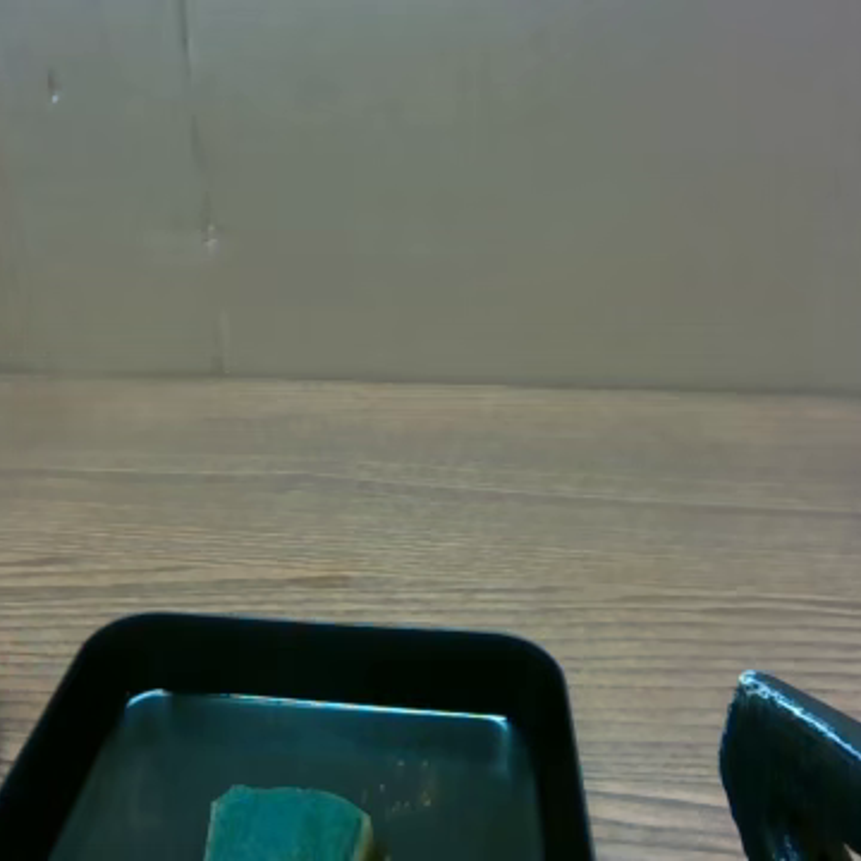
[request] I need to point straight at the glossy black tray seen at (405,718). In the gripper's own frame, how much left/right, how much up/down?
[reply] 23 millimeters to the right, 171 millimeters down
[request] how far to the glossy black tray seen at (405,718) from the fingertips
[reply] 242 millimeters
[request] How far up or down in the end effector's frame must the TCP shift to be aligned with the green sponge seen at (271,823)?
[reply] 145 millimeters down
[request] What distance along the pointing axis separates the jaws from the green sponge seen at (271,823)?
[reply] 99 millimeters
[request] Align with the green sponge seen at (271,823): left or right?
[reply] left
